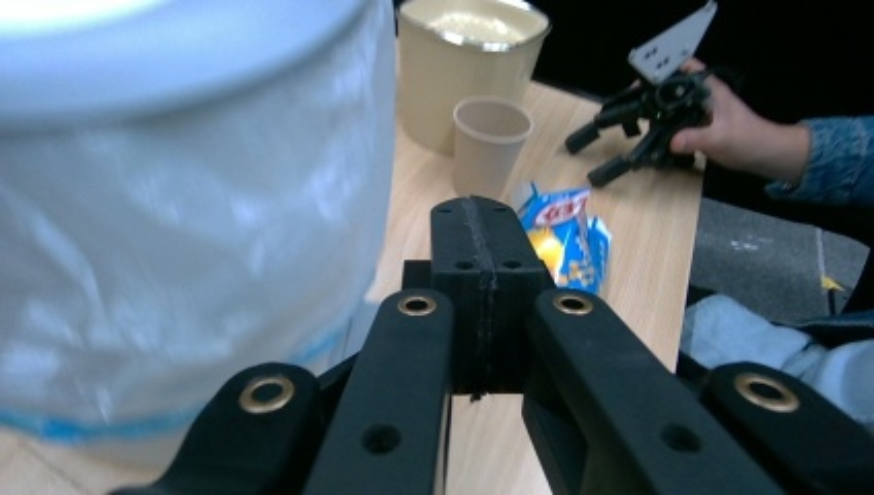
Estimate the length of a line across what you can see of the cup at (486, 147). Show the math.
True span ≈ 6.3 cm
Opposite edges: (454, 147), (522, 147)
Apparent span = 522 - 454 = 68 px
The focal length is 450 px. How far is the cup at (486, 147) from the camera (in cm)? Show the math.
Depth = focal length × true span / apparent span = 450 × 6.3 / 68 = 41.7 cm
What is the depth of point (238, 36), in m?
0.104
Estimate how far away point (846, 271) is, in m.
1.462
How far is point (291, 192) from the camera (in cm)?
12.9
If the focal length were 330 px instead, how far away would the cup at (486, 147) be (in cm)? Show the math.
Depth = focal length × true span / apparent span = 330 × 6.3 / 68 = 30.6 cm
